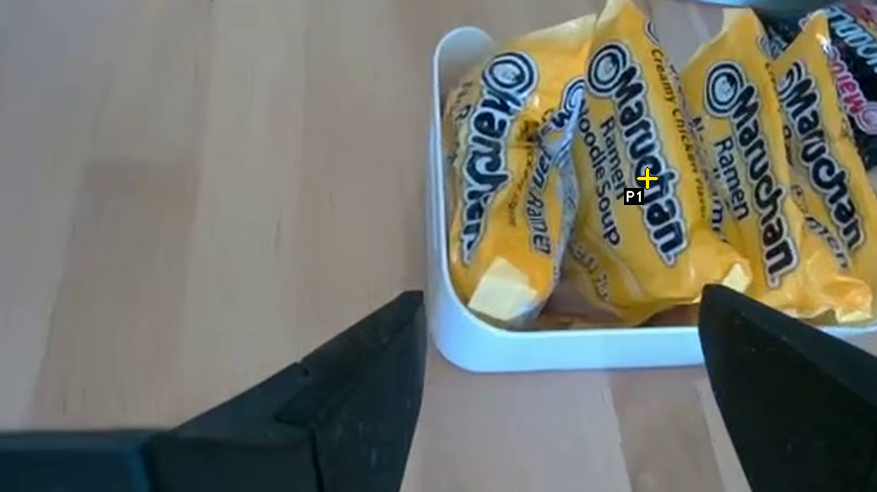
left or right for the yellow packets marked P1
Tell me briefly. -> From what I can see, right.
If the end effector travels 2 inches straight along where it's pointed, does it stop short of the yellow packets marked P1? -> Yep
